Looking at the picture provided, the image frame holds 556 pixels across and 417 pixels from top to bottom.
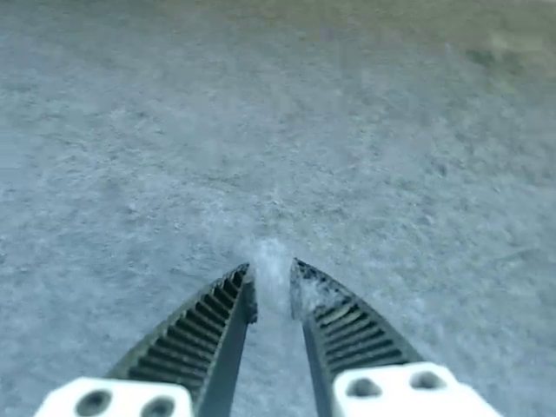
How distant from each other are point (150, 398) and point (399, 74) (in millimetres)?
290

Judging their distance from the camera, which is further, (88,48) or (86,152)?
(88,48)

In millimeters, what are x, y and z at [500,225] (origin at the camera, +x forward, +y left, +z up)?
(219, -124, -10)

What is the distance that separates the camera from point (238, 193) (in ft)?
0.807

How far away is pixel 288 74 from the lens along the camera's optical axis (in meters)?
0.312

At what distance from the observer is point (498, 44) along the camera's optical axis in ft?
1.024

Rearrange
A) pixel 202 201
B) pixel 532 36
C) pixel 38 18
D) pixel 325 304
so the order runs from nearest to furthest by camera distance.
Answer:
pixel 325 304
pixel 202 201
pixel 532 36
pixel 38 18

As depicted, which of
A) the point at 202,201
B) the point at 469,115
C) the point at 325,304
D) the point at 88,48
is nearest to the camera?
the point at 325,304

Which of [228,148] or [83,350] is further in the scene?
[228,148]

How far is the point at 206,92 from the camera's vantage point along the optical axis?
30.6cm

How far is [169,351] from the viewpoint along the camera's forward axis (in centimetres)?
9.2

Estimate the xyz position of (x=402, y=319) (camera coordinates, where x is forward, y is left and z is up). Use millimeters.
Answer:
(194, -61, -55)

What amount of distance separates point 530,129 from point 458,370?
0.171m

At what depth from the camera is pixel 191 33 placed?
356mm

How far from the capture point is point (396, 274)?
0.680ft

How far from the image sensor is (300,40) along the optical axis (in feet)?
1.107

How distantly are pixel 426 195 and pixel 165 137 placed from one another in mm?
181

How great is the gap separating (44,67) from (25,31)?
7.6cm

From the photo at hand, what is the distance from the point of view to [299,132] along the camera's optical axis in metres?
0.273

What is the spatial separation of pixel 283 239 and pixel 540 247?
13.8 cm

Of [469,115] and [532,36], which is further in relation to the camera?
[532,36]

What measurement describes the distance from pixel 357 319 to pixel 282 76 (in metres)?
0.247

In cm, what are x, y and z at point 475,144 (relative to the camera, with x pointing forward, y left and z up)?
(25.5, -12.8, 4.1)
